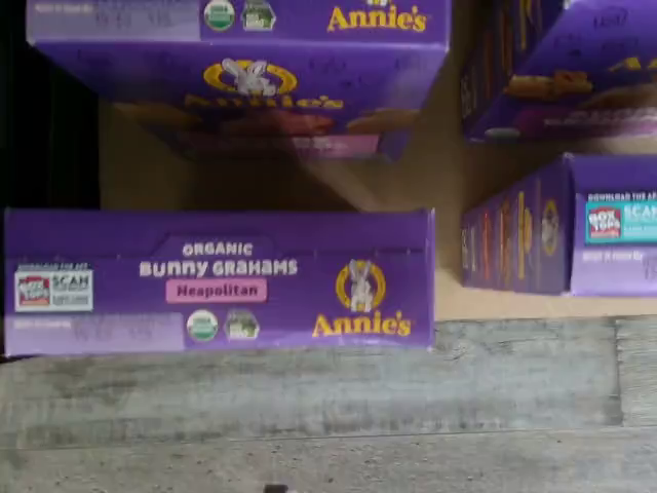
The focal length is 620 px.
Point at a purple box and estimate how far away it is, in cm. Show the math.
Location: (101, 282)
Edges: (219, 214), (219, 349)
Size in pixels = 349 - 214 = 135 px
True size: about 4.3 cm
Distance from the camera = focal length * true size / size in pixels = 620 * 4.3 / 135 = 19.7 cm
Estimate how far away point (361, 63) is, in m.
0.213
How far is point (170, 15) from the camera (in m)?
0.199
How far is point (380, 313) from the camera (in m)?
0.194
